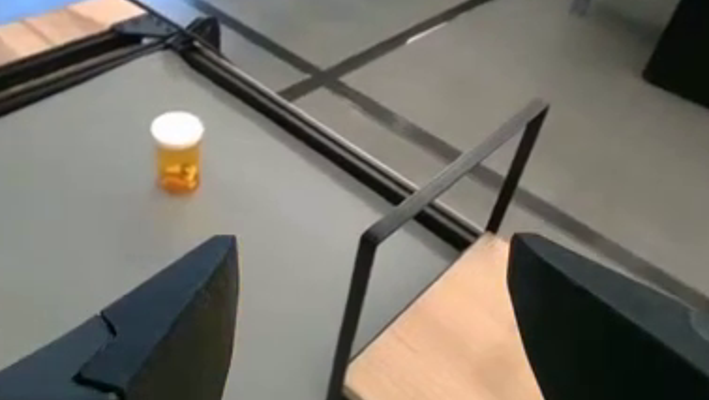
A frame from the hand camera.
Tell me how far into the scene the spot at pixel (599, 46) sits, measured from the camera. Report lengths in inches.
106.6 inches

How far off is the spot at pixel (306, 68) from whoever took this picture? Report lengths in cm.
226.6 centimeters

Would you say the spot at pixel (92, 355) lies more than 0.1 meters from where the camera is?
nope

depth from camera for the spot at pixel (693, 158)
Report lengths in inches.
85.8 inches

